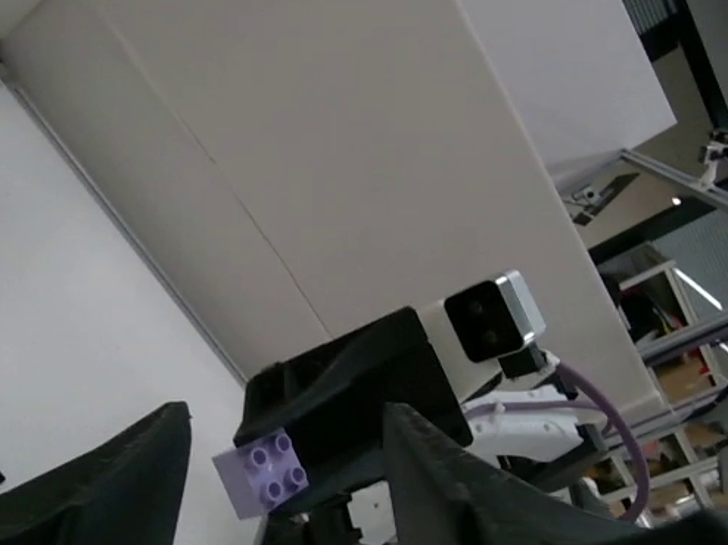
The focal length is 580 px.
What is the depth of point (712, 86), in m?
3.547
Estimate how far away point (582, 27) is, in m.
1.761
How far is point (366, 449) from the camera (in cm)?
28.7
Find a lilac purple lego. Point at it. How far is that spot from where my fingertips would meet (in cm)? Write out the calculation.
Where the fingertips would meet: pixel (282, 415), depth ≈ 14.9 cm
Lilac purple lego: pixel (263, 473), depth ≈ 25.5 cm
Forward = object depth − fingertip depth = 25.5 − 14.9 = 10.6 cm
Right of the fingertips ≈ -1.3 cm
Down from the fingertips ≈ 3.7 cm
Distance = √(forward² + right² + down²) = √(10.6² + (-1.3)² + 3.7²) = 11.3 cm
